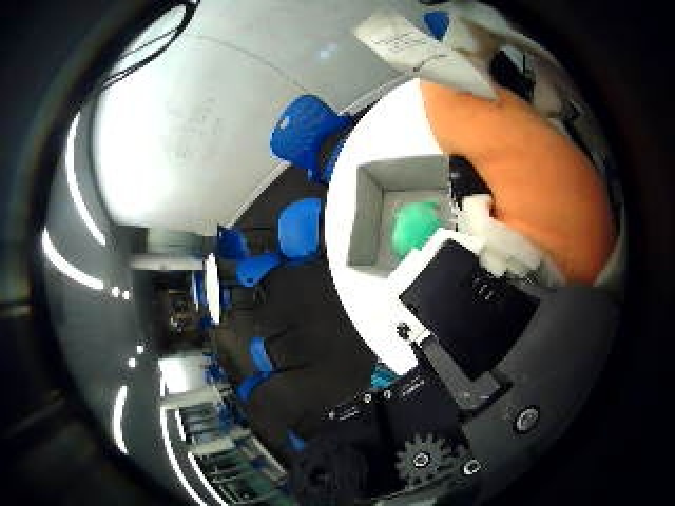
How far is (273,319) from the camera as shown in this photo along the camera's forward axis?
2293 millimetres

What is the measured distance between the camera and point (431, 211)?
0.302 m

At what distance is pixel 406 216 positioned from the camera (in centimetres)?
31.7

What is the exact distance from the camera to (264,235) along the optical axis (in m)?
2.563

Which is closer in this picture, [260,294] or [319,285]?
[319,285]

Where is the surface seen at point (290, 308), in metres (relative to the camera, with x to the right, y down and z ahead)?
(-0.633, 0.813, 2.055)

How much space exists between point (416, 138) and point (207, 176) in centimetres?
283.8

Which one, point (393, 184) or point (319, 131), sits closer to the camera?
point (393, 184)

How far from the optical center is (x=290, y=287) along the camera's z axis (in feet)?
6.824

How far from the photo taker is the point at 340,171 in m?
0.559

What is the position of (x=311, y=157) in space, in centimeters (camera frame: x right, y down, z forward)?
(-16.0, -59.4, 91.9)

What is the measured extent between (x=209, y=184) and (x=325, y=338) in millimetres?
2942

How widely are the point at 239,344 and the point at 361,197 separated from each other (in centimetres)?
450.7

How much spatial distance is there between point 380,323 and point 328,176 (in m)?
0.927

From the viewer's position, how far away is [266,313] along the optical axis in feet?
7.910

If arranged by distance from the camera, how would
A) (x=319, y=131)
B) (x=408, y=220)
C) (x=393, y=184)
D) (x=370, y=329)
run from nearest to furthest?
(x=408, y=220)
(x=393, y=184)
(x=370, y=329)
(x=319, y=131)

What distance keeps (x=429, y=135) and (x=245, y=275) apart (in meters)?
1.097

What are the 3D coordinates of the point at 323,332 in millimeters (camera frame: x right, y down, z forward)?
(-140, 938, 1680)

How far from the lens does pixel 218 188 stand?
227.2cm

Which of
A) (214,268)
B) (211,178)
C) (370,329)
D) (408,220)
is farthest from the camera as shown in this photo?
(211,178)

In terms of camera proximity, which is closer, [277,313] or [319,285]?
[319,285]

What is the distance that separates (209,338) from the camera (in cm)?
469.2

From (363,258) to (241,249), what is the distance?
5.771ft
